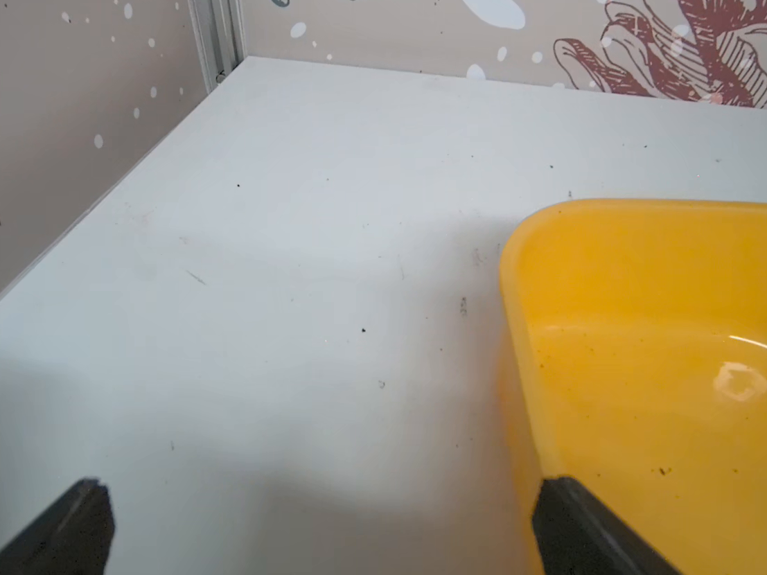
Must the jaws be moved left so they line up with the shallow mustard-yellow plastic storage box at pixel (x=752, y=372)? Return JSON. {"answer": false}
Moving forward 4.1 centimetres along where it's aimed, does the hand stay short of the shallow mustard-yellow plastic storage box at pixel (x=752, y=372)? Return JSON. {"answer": true}
